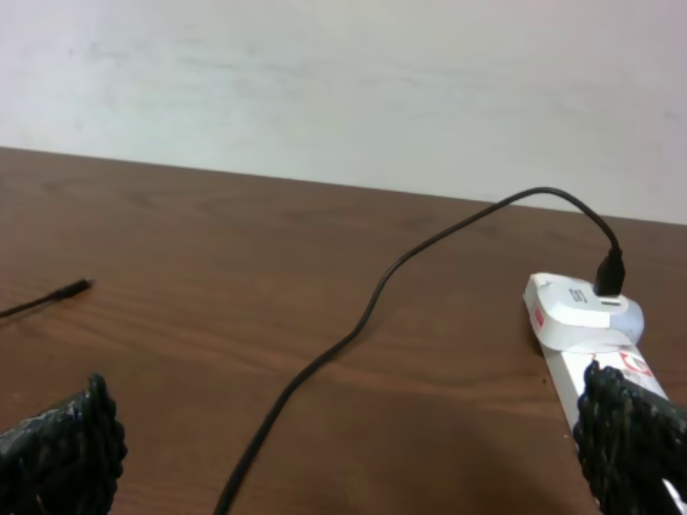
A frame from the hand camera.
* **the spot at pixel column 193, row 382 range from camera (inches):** 12
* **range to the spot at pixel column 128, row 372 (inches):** 13
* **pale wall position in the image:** column 344, row 86
